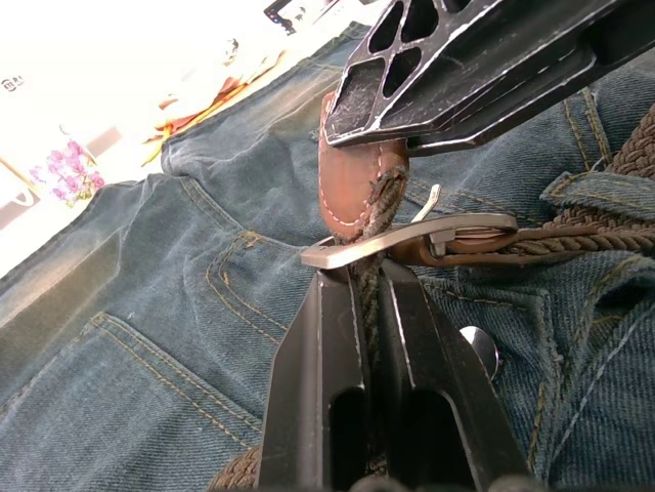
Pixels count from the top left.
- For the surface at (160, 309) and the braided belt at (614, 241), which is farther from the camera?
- the surface at (160, 309)
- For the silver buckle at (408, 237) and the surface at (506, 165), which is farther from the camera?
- the surface at (506, 165)
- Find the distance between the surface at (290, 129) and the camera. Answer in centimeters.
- 30.9 centimeters
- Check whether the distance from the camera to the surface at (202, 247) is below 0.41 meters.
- yep
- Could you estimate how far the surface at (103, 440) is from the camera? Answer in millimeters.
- 163 millimeters
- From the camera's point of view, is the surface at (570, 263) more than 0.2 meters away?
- nope
